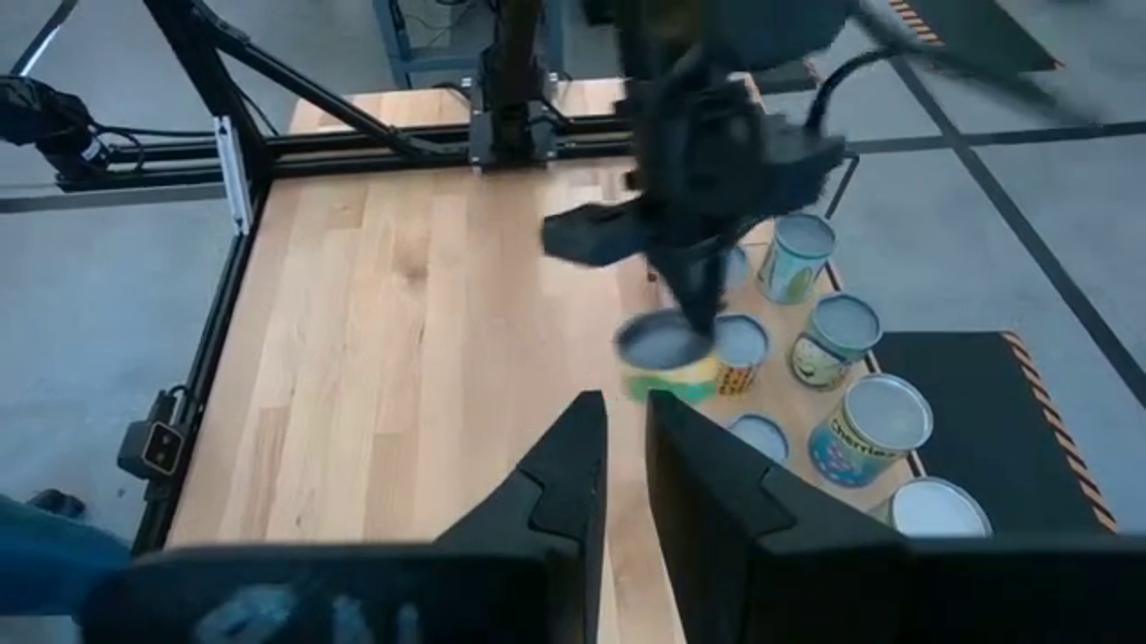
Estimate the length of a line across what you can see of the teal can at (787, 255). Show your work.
Physical size ≈ 5.7 cm
Endpoints: (768, 249), (822, 268)
Size in the image = sqrt((822 - 768)^2 + (268 - 249)^2) = 57 px
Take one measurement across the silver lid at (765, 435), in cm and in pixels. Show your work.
Physical size ≈ 5.0 cm
Endpoints: (737, 418), (786, 448)
Size in the image = sqrt((786 - 737)^2 + (448 - 418)^2) = 57 px
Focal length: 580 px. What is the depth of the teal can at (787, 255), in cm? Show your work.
Distance = focal length * physical size / size in the image = 580 * 5.7 / 57 = 58.0 cm
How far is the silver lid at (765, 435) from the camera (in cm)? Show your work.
Distance = focal length * physical size / size in the image = 580 * 5.0 / 57 = 50.9 cm
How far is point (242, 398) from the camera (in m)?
0.641
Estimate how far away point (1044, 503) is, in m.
1.386
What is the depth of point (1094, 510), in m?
1.376
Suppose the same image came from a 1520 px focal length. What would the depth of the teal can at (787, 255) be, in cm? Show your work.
Distance = focal length * physical size / size in the image = 1520 * 5.7 / 57 = 152.0 cm
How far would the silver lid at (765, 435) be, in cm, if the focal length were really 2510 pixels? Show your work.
Distance = focal length * physical size / size in the image = 2510 * 5.0 / 57 = 220.2 cm
